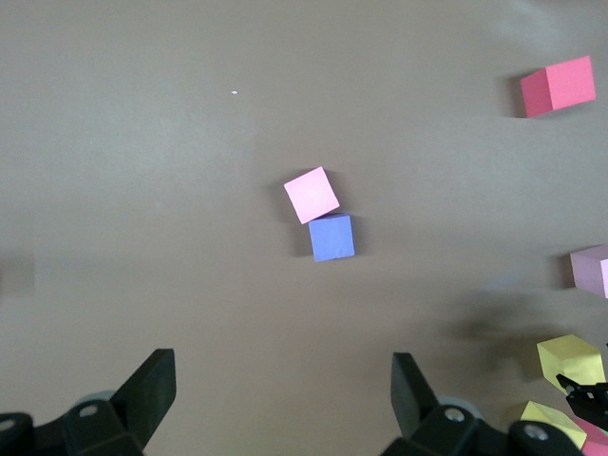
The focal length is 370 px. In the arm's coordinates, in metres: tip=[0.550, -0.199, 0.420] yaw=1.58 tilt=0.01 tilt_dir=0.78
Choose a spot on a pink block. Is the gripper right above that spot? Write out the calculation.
Pink block: pixel (313, 199)
Going straight down, the gripper lands at: (298, 244)
Error right in the image ≈ 0.025 m
Error up in the image ≈ 0.073 m
Image right, in the arm's axes = (cos(yaw), sin(yaw)) = (cos(1.58), sin(1.58)) = (-0.009, 1.000)
Image up, in the arm's axes = (-sin(yaw), cos(yaw)) = (-1.000, -0.009)
Move = error right × image right + error up × image up = 0.025 × (-0.009, 1.000) + 0.073 × (-1.000, -0.009) = (-0.073, 0.024) m
New position = tip + move = (0.550, -0.199) + (-0.073, 0.024) = (0.477, -0.175) m
Distance to move = √((-0.073)² + 0.024²) = 0.077 m
Lined up (within 0.02 m)? 0.077 ≥ 0.02, so no
